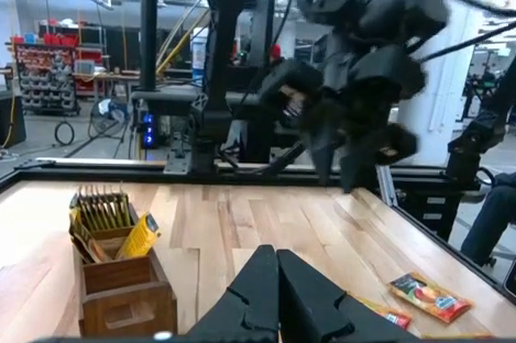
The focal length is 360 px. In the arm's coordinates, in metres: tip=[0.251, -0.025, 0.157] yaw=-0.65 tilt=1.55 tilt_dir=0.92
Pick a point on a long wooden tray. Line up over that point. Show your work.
Long wooden tray: pixel (118, 276)
Going straight down, the gripper lands: below the image
Gap right in the image ≈ -0.137 m
Gap up in the image ≈ 0.224 m
Image right, in the arm's axes = (cos(yaw), sin(yaw)) = (cos(-0.65), sin(-0.65)) = (0.796, -0.605)
Image up, in the arm's axes = (-sin(yaw), cos(yaw)) = (0.605, 0.796)
Move = gap right × image right + gap up × image up = -0.137 × (0.796, -0.605) + 0.224 × (0.605, 0.796) = (0.026, 0.261) m
Target = tip + move = (0.251, -0.025) + (0.026, 0.261) = (0.277, 0.236) m
Length of the move = √(0.026² + 0.261²) = 0.262 m
Lined up to begin with (within 0.02 m)? 0.262 ≥ 0.02, so no
